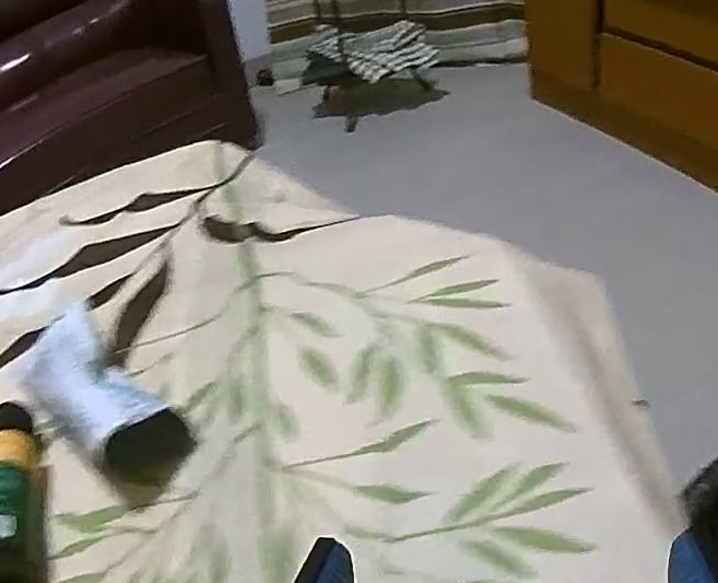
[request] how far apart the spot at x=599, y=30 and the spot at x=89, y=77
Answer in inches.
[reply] about 54.8 inches
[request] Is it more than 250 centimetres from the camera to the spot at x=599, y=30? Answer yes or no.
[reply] no
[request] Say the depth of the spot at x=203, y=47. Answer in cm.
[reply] about 171.8 centimetres
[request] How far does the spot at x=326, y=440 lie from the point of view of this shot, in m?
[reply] about 0.193 metres
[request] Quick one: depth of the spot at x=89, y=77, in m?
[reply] about 1.790 metres
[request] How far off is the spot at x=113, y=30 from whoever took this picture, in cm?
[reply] about 190.1 centimetres
